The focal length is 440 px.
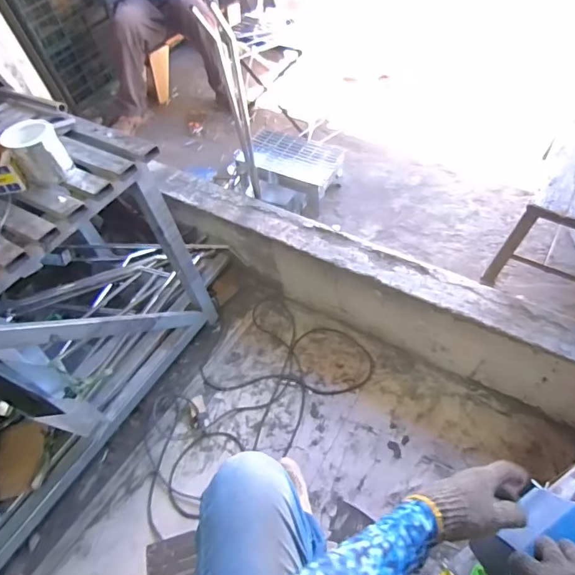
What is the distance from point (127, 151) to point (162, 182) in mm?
647

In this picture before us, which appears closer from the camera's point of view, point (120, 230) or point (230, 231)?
point (230, 231)

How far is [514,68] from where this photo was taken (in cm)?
194.2

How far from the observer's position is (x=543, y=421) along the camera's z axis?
4.487ft

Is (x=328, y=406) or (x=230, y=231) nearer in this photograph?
(x=328, y=406)

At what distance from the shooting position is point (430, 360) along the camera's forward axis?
1.514 meters

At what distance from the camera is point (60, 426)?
1384 millimetres

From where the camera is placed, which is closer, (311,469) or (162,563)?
(162,563)

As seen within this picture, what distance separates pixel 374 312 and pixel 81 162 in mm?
1027

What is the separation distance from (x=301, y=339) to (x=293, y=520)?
1114mm

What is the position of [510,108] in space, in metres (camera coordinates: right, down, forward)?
(1.125, -0.896, 2.022)

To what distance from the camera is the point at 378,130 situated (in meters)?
2.186

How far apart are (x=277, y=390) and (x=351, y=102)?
1.442 meters

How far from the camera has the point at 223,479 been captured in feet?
1.923

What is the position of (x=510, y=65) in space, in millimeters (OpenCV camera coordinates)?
(1088, -1078, 1944)

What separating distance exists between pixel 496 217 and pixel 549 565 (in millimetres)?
1315

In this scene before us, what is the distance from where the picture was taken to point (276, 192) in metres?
1.984

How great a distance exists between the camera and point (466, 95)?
2.066 m

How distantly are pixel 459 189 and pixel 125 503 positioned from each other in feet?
5.294

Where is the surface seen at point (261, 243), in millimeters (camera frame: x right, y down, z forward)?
(-81, -165, 1618)

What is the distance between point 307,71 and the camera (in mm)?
2001

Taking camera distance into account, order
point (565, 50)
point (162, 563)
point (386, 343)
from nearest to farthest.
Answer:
1. point (162, 563)
2. point (386, 343)
3. point (565, 50)

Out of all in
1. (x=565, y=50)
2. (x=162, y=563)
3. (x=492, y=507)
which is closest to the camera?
(x=492, y=507)
